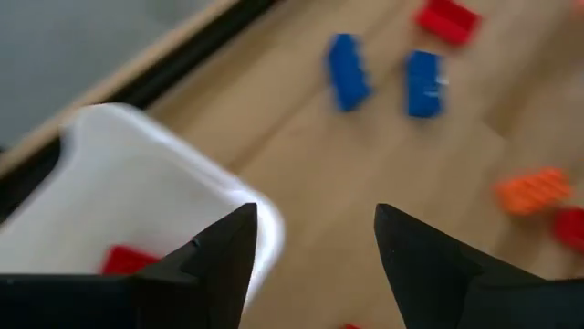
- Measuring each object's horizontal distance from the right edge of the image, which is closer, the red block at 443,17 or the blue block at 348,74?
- The red block.
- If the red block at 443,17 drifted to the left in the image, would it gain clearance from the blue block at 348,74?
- No.
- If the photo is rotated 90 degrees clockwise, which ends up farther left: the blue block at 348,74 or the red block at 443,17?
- The blue block.
